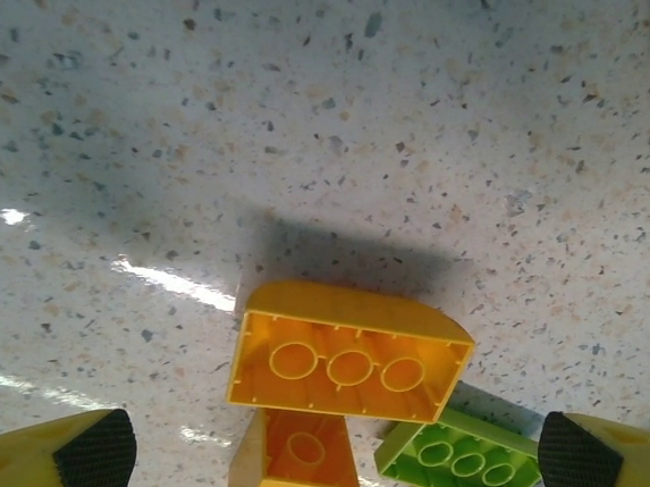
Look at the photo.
claw tip to the yellow lego at (351, 363) distance (m)	0.032
gripper lateral delta to the green lego at (472, 460) (m; count right as positive)	0.052
camera depth of the green lego at (472, 460) (m)	0.166
Image-frame vertical shift to point the fingers at the green lego at (472, 460)	down
